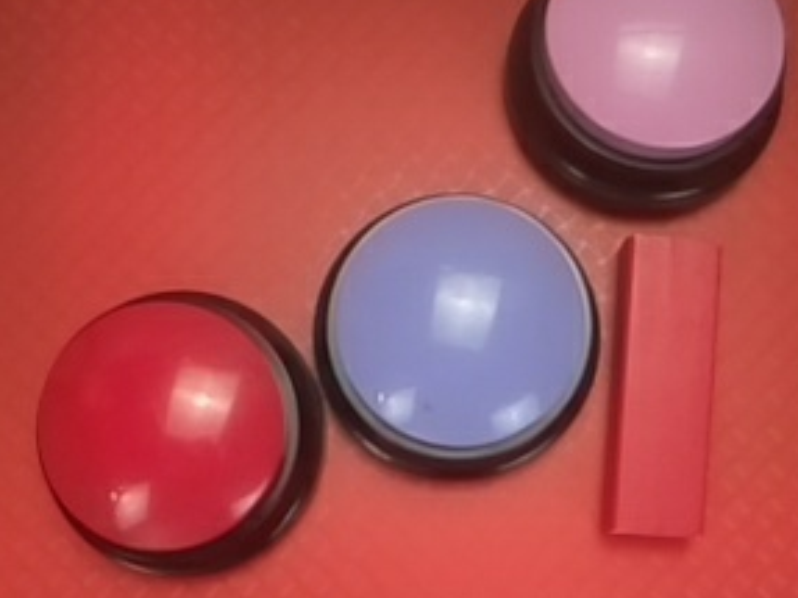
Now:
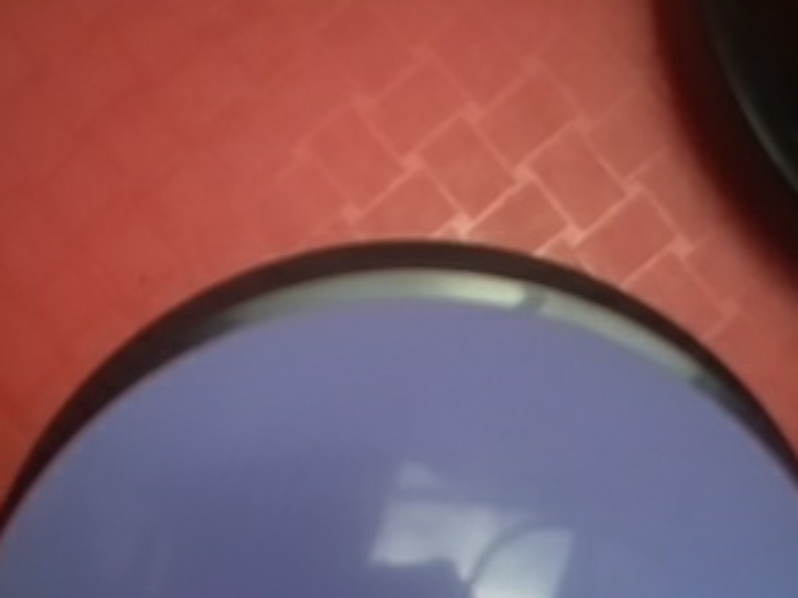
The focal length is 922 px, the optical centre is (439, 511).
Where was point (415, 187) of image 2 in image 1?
[440, 183]
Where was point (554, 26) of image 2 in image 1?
[479, 127]
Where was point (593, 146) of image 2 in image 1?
[495, 163]
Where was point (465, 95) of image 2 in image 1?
[453, 153]
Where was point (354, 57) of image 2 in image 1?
[417, 145]
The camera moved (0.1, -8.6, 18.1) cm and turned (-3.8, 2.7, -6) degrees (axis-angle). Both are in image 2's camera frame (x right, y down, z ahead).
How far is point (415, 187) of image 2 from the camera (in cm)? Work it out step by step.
Match in image 1: (440, 183)
Lens distortion: small
Without the rotation = (440, 183) rotated by (3.8, -2.7, 6) degrees = (435, 112)
Parallax in y = 112 - 187 = -75 px
Pixels from centre = 112 - 511 = -399 px
Depth = (focal length * move down - pixels from centre * move ahead) / parallax = (922 * (-8.6) - (-399) * 18.1) / (-75) = (-7929.2 - (-7221.9)) / (-75) = -707.3 / (-75) = 9.4 cm
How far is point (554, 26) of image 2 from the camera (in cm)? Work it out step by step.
Match in image 1: (479, 127)
Lens distortion: too large to triangulate
Estimated depth ~ 8.7 cm
